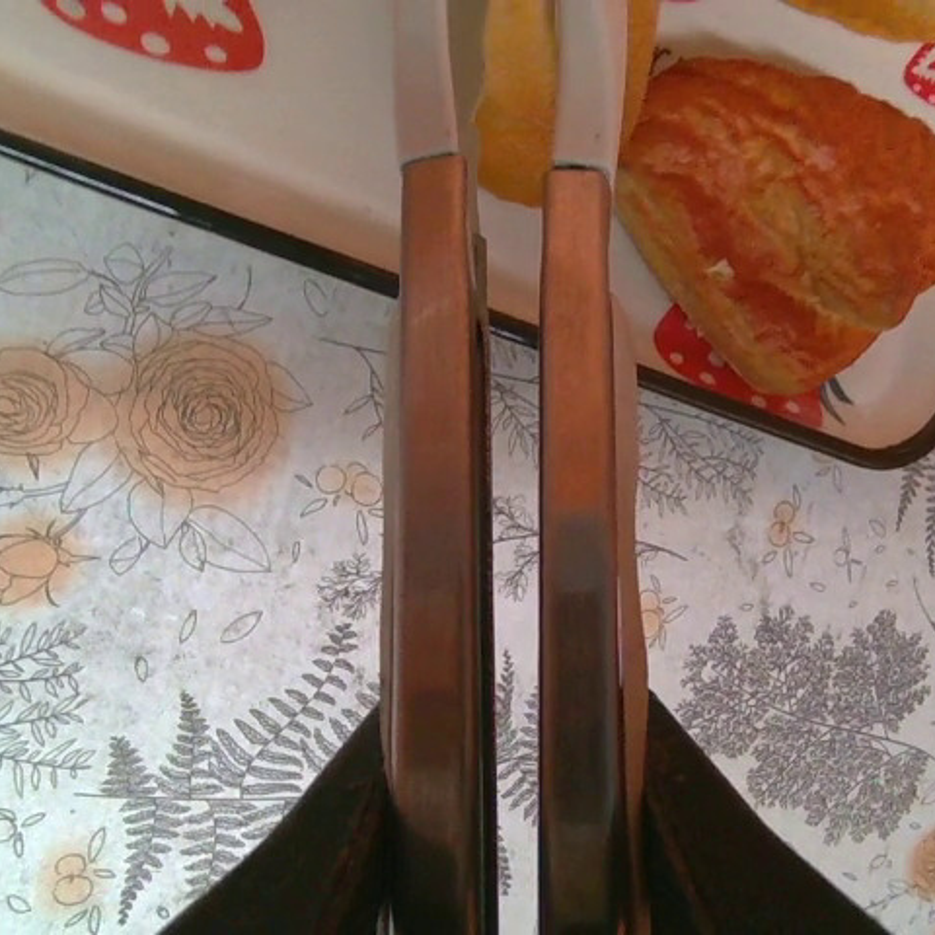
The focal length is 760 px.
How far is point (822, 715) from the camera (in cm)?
28.1
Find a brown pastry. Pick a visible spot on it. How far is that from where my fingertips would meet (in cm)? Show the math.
Where the fingertips would meet: pixel (511, 728), depth ≈ 9.6 cm
Brown pastry: pixel (793, 209), depth ≈ 21.8 cm
Ahead = object depth − fingertip depth = 21.8 − 9.6 = 12.2 cm
Right of the fingertips ≈ 8.4 cm
Down from the fingertips ≈ -10.9 cm
Straight-line distance = √(ahead² + right² + down²) = √(12.2² + 8.4² + (-10.9)²) = 18.4 cm
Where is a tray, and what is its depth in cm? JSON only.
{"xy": [256, 135], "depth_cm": 19.5}
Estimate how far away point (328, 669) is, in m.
0.212
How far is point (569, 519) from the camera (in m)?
0.080
